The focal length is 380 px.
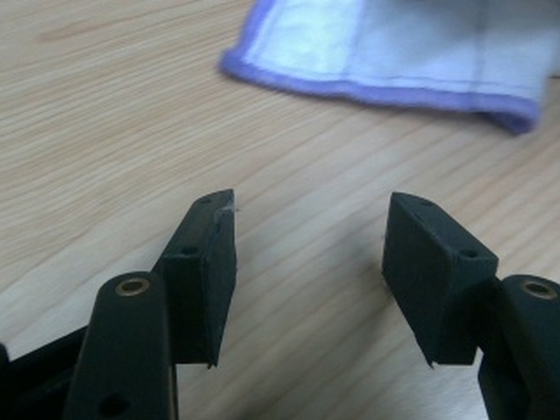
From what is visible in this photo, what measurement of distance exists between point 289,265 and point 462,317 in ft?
0.164

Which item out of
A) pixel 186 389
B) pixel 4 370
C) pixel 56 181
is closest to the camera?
pixel 4 370

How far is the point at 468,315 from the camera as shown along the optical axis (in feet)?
0.230

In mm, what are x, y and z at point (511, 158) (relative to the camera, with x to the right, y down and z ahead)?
(80, -18, 131)

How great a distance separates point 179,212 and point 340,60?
0.083 m

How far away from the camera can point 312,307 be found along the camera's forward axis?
0.103 meters

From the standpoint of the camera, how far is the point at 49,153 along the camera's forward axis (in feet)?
0.409

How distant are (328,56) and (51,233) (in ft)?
0.370

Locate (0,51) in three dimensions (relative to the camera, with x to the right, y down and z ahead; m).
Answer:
(-0.110, -0.062, 0.147)

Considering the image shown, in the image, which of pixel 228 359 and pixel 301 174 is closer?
pixel 228 359

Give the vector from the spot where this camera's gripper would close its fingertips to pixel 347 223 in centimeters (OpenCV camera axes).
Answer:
(1.2, -0.4, 0.3)

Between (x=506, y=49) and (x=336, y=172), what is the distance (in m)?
0.076

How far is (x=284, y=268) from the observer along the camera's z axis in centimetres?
10.9

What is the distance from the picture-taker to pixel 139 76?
0.143m

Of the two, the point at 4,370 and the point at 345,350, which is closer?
the point at 4,370

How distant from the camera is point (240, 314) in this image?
102mm

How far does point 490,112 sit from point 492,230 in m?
0.047

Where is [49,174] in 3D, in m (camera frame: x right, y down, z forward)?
(-0.074, -0.012, 0.121)

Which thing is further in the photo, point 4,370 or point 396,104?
point 396,104

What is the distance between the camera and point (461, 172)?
127 millimetres

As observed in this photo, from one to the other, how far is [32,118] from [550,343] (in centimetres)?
15.6

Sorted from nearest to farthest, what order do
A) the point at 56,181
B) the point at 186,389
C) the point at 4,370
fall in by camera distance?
the point at 4,370 → the point at 186,389 → the point at 56,181

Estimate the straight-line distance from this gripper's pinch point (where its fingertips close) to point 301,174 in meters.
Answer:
0.022

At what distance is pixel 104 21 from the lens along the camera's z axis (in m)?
0.158

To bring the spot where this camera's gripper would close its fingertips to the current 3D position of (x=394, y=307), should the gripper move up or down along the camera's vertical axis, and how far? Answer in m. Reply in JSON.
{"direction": "down", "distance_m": 0.019}

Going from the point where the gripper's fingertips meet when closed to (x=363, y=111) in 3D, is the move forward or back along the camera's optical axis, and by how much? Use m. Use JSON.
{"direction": "forward", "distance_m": 0.025}

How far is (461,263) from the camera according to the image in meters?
0.067
